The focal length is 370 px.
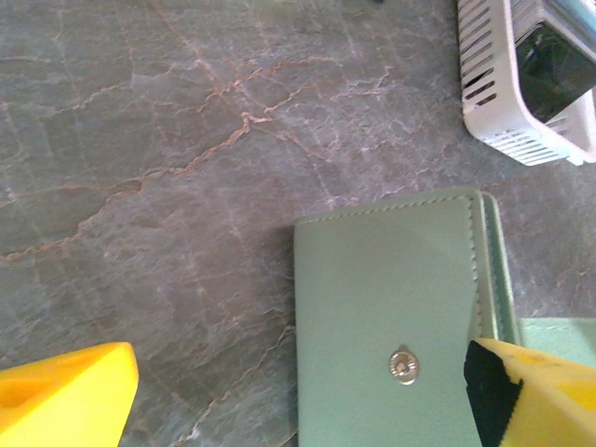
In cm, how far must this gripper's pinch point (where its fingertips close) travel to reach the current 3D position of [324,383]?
4.2

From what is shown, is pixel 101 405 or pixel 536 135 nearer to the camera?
pixel 101 405

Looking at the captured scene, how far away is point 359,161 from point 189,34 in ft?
0.321

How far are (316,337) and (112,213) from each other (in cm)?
8.3

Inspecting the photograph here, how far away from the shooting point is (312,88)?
18.2 centimetres

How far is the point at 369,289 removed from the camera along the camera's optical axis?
0.120m

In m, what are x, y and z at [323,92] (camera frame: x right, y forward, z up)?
(0.015, 0.185, 0.067)

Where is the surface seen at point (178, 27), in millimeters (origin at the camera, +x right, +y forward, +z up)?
(-48, 151, 82)

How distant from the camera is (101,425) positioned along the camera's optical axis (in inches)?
3.17

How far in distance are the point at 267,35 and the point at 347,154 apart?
0.225ft

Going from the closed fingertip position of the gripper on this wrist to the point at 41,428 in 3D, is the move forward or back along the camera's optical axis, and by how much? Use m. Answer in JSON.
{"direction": "back", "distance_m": 0.030}

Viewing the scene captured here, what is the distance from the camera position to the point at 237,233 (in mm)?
145

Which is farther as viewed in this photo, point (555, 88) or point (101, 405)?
point (555, 88)

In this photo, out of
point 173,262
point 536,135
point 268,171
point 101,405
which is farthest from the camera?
point 536,135

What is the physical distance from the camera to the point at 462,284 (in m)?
0.101

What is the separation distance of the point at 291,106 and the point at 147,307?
0.357ft

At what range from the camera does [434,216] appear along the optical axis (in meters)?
0.110

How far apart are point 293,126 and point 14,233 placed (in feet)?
0.378

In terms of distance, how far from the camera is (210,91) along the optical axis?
15.2 cm

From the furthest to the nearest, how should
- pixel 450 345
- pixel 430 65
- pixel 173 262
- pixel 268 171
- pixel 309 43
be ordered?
1. pixel 430 65
2. pixel 309 43
3. pixel 268 171
4. pixel 173 262
5. pixel 450 345

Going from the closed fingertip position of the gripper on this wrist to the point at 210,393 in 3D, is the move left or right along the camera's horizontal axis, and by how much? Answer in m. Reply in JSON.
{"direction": "left", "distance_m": 0.030}

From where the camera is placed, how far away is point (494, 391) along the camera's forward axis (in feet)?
0.261

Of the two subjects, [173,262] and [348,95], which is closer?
[173,262]

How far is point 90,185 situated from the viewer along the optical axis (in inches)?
4.79

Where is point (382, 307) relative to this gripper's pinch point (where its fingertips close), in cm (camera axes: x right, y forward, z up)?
(2.7, 2.3, 0.8)

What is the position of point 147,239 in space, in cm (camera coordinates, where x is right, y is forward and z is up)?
(-5.1, 12.7, -0.5)

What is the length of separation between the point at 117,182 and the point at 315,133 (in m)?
0.092
